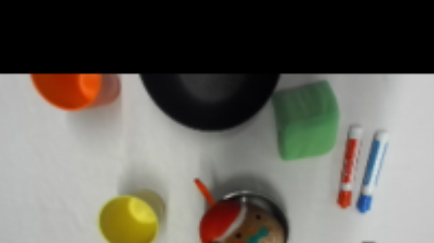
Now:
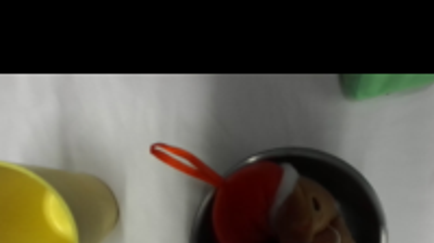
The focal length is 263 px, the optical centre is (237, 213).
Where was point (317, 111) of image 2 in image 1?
[267, 164]
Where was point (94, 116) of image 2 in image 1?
[155, 162]
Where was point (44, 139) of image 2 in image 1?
[129, 172]
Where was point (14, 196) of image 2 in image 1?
[120, 202]
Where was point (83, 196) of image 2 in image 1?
[155, 206]
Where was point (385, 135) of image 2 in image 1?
[302, 177]
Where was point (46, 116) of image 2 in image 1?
[131, 161]
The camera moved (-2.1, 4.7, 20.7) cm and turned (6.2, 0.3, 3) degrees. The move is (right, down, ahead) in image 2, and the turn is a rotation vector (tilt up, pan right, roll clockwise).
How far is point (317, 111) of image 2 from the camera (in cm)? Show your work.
In image 1: (267, 164)
Lens distortion: small
Without the rotation = (267, 164) rotated by (-6.2, -0.3, -3) degrees = (263, 192)
Parallax in y = 192 - 111 = 81 px
Pixels from centre = 192 - 213 = -21 px
Depth = (focal length * move down - pixels from centre * move ahead) / parallax = (263 * 4.7 - (-21) * 20.7) / 81 = (1236.1 - (-434.7)) / 81 = 1670.8 / 81 = 20.6 cm
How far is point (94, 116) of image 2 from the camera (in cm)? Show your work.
In image 1: (155, 162)
Lens distortion: small
Without the rotation = (155, 162) rotated by (-6.2, -0.3, -3) degrees = (153, 195)
Parallax in y = 195 - 116 = 79 px
Pixels from centre = 195 - 213 = -18 px
Depth = (focal length * move down - pixels from centre * move ahead) / parallax = (263 * 4.7 - (-18) * 20.7) / 79 = (1236.1 - (-372.6)) / 79 = 1608.7 / 79 = 20.4 cm
